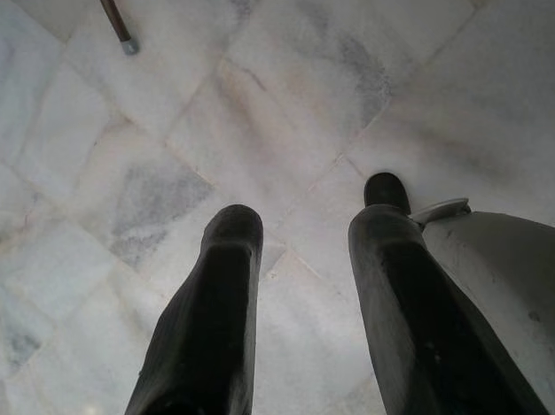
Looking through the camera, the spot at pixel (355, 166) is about 582 mm away.
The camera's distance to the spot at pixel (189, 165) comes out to 638 mm.
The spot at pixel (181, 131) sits 632 mm from the camera.
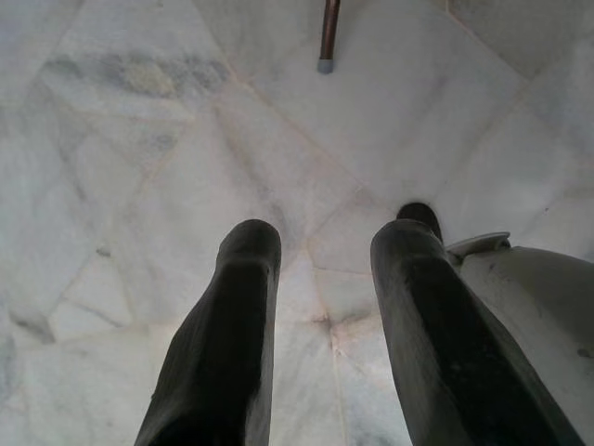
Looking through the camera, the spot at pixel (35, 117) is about 688 mm away.
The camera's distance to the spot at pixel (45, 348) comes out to 730 mm.
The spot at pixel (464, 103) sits 549 mm from the camera.
